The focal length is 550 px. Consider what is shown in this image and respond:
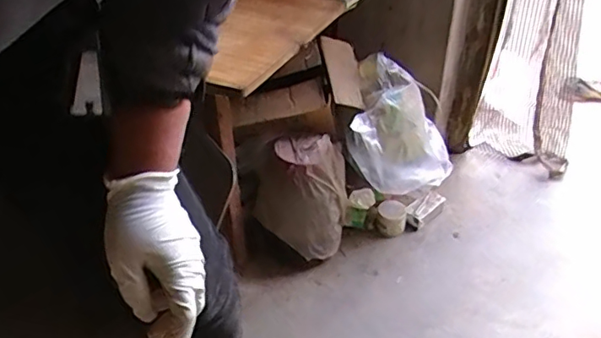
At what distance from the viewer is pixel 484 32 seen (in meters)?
1.272

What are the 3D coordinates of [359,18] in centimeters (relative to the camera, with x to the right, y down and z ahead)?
(13.6, -34.8, 127.9)

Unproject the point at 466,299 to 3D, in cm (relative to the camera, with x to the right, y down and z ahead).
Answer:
(35.0, 27.6, 116.9)

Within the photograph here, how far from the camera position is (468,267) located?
4.078 feet

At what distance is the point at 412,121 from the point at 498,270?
1.305 feet

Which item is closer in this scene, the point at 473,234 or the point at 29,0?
the point at 29,0

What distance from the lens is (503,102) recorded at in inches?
60.37

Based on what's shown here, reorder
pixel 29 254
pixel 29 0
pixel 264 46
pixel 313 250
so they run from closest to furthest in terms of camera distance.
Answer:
pixel 29 0
pixel 264 46
pixel 29 254
pixel 313 250

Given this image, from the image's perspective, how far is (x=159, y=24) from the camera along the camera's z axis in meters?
0.408

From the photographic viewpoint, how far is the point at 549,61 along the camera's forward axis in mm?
1316

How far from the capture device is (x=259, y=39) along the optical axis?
3.016 ft

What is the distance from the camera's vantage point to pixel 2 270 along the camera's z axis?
102.5 centimetres

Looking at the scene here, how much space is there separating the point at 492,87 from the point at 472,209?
376 mm

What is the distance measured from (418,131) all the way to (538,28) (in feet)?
1.281

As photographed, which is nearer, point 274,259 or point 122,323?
point 122,323

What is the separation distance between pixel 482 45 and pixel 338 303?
27.08 inches

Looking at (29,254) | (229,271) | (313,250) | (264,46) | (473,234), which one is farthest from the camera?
(473,234)

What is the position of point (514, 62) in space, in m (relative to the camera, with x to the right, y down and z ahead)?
(0.535, -0.265, 1.382)

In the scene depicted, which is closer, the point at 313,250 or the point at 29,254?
the point at 29,254

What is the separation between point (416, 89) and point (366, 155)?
0.174m

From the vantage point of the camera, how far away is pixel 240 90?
0.813 m

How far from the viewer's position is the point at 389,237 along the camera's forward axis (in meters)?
1.308

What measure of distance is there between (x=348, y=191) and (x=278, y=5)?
42.9 centimetres
